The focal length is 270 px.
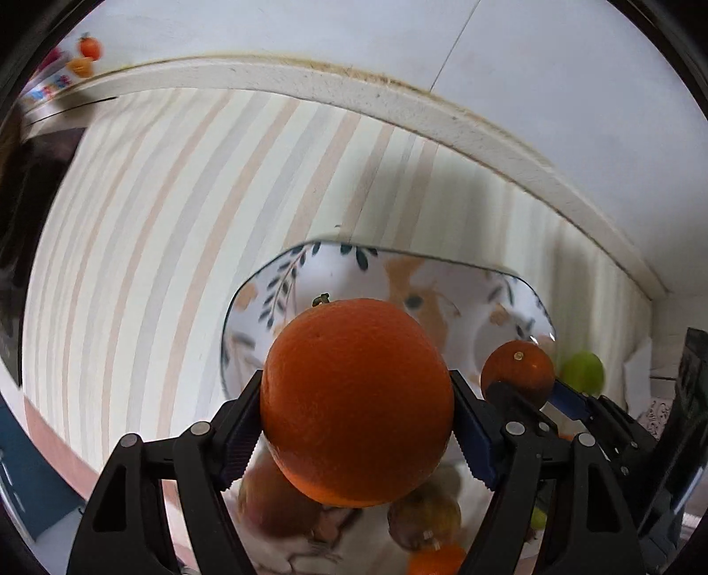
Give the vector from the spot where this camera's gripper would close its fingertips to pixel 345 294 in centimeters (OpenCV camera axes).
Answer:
(-0.7, -3.9, 6.8)

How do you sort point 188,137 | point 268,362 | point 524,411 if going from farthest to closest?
point 188,137, point 524,411, point 268,362

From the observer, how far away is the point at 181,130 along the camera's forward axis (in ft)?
0.653

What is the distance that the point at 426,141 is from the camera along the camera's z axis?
23.0 cm

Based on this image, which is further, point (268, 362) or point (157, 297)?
point (157, 297)

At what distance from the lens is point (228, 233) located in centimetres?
20.0

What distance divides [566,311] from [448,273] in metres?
0.175

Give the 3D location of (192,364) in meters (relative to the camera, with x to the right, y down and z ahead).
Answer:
(-0.133, 0.053, 0.188)

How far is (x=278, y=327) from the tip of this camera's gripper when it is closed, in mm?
83

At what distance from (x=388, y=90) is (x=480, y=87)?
80 mm

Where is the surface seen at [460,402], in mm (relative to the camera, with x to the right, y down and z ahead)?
(38, 37, 88)

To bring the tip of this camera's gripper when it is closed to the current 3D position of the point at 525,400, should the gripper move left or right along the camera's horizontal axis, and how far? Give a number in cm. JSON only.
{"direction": "right", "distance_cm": 9.8}

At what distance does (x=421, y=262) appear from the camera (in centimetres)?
19.1

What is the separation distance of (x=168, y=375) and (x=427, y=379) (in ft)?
0.692

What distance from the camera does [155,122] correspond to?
19.5 centimetres

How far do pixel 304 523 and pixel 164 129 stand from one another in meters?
0.385

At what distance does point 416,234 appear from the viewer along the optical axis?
0.723ft

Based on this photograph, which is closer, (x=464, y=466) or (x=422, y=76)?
(x=422, y=76)

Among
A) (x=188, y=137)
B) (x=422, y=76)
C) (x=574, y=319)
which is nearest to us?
(x=422, y=76)

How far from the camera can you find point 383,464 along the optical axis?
7.4 centimetres

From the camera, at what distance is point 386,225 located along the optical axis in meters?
0.218

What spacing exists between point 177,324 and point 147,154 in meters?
0.189

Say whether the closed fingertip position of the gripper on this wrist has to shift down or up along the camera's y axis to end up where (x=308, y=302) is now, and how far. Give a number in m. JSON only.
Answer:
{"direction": "up", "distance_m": 0.033}

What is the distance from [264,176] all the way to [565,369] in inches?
13.85

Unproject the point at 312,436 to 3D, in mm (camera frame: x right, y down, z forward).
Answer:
(-13, 41, 74)

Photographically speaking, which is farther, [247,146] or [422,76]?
[247,146]

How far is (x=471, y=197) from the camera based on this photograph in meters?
0.231
